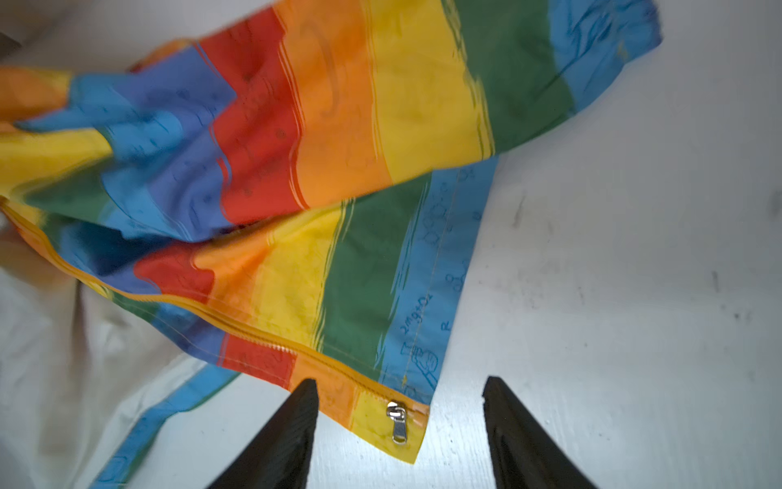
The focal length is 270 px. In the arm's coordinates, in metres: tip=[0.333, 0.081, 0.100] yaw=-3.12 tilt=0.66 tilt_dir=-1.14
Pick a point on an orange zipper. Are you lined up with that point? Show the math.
Orange zipper: at (262, 338)
Where the gripper would land, going straight down: (436, 339)
Error right in the image: about -0.134 m
Error up in the image: about -0.006 m
Image right, in the arm's axes = (cos(yaw), sin(yaw)) = (cos(-3.12), sin(-3.12)) = (-1.000, -0.022)
Image up, in the arm's axes = (-sin(yaw), cos(yaw)) = (0.022, -1.000)
Move = error right * image right + error up * image up = -0.134 * (-1.000, -0.022) + (-0.006) * (0.022, -1.000) = (0.134, 0.009) m
Target = tip + move = (0.333, 0.081) + (0.134, 0.009) = (0.467, 0.090) m
Distance to move = sqrt(0.134^2 + 0.009^2) = 0.134 m
Lined up (within 0.02 m)? 0.134 >= 0.02, so no
